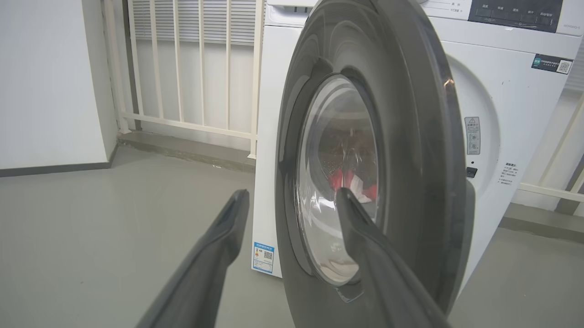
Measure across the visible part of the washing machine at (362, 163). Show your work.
True size: about 60.4 cm
Opposite edges: (256, 163), (528, 163)
Apparent size = 528 - 256 = 272 px
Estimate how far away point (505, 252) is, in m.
1.021
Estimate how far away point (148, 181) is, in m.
1.335
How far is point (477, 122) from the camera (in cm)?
45.0
